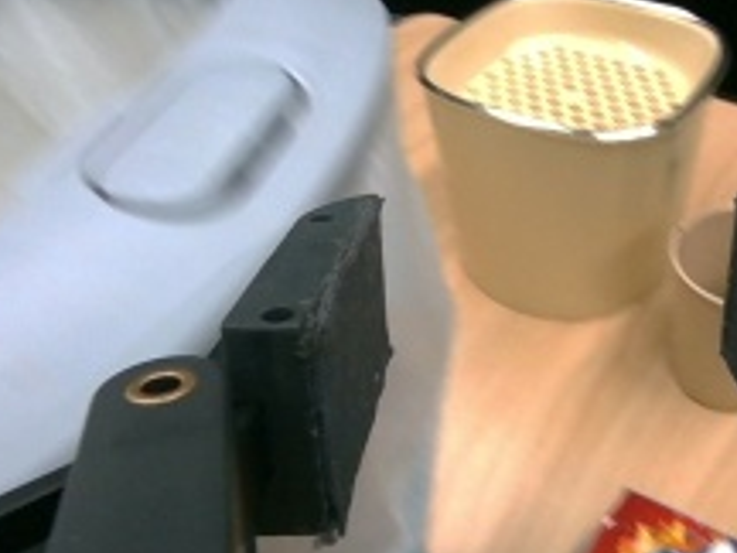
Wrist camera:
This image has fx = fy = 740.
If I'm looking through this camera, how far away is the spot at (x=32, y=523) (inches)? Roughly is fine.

Somewhere near 3 inches.

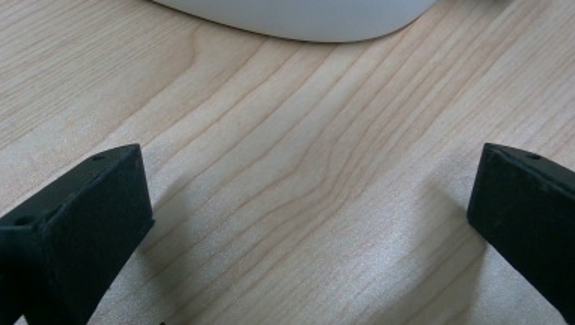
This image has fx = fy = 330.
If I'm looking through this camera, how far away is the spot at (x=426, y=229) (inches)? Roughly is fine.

Somewhere near 4 inches.

